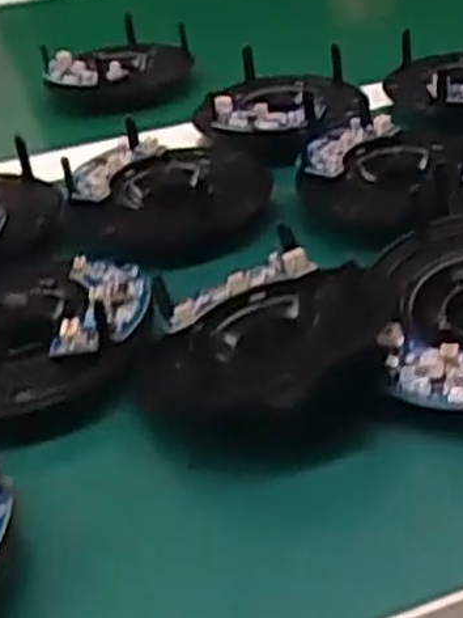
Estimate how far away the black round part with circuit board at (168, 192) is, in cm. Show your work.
Endpoints: (62, 160), (262, 221)
Real size ~ 10.4 cm
Size in the image = sqrt((262 - 62)**2 + (221 - 160)**2) = 209 px
Focal length ~ 940 px
Depth = focal length * real size / size in the image = 940 * 10.4 / 209 = 46.8 cm
